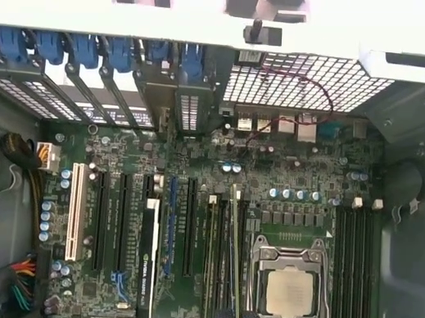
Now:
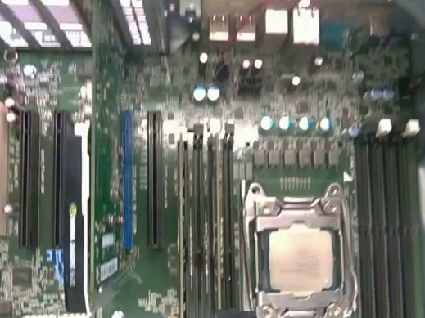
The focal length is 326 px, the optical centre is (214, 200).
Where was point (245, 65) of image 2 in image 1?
[261, 149]
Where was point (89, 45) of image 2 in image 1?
[150, 125]
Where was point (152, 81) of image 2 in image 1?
[193, 154]
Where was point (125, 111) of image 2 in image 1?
[173, 177]
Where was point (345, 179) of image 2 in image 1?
[327, 235]
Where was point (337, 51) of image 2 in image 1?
[330, 141]
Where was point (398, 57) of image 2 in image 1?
[374, 147]
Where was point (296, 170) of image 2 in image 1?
[292, 227]
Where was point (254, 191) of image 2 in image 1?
[260, 240]
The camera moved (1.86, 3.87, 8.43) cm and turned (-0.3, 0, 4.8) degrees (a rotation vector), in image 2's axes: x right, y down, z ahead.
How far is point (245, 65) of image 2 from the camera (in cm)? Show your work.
Match in image 1: (261, 149)
Lens distortion: small
With the camera's turn undone = (261, 149) rotated by (0.3, 0, -4.8) degrees = (257, 143)
Shift in y = 143 - 65 = 78 px
Pixels from centre = 143 - 200 = -57 px
Depth = (focal length · move down - pixels from centre · move ahead) / shift = (326 · 3.87 - (-57) · 8.43) / 78 = (1261.62 - (-480.51)) / 78 = 1742.13 / 78 = 22.3 cm
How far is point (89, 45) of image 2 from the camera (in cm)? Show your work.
Match in image 1: (150, 125)
Lens distortion: small
With the camera's turn undone = (150, 125) rotated by (0.3, 0, -4.8) degrees = (144, 129)
Shift in y = 129 - 45 = 84 px
Pixels from centre = 129 - 200 = -71 px
Depth = (focal length · move down - pixels from centre · move ahead) / shift = (326 · 3.87 - (-71) · 8.43) / 84 = (1261.62 - (-598.53)) / 84 = 1860.15 / 84 = 22.1 cm
